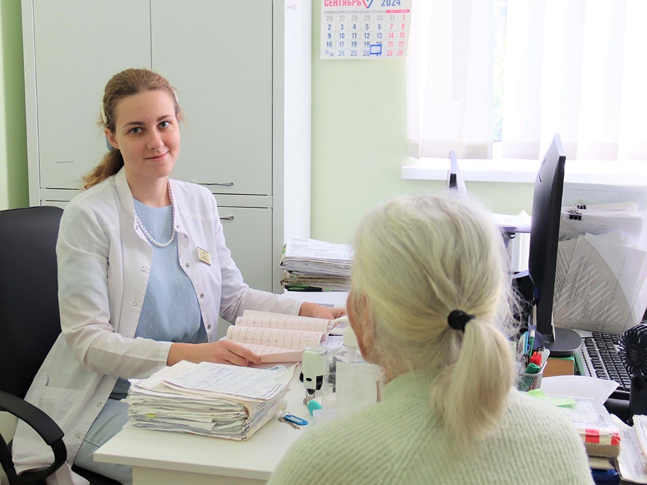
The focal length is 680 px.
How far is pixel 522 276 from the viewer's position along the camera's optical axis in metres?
1.60

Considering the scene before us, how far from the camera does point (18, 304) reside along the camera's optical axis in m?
1.75

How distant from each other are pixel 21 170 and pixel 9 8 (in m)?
0.64

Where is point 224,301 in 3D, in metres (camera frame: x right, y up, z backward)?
(-0.31, -0.18, -2.10)

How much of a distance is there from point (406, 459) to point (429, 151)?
7.53 feet

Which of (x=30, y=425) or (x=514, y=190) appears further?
(x=514, y=190)

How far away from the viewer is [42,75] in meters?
2.63

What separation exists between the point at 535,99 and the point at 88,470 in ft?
7.18

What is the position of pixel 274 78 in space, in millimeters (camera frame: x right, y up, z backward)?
(-175, 592, -2452)

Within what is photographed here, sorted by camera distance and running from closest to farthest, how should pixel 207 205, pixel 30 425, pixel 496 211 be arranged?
pixel 30 425 → pixel 207 205 → pixel 496 211

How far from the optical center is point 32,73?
8.64ft

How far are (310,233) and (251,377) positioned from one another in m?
1.79

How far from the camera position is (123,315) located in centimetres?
176

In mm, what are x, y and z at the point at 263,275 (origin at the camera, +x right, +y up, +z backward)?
(-227, -125, -2570)

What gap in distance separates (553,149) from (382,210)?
0.99 metres

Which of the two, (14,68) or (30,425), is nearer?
(30,425)

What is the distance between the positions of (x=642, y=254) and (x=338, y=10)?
5.61 ft

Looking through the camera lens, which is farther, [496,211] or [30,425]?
[496,211]

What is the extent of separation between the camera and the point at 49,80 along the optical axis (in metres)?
2.63

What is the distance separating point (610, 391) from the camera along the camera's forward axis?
138 centimetres

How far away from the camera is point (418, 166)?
9.88 feet

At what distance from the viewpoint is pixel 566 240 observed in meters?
1.88

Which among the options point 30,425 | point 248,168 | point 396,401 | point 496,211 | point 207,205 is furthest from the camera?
point 496,211
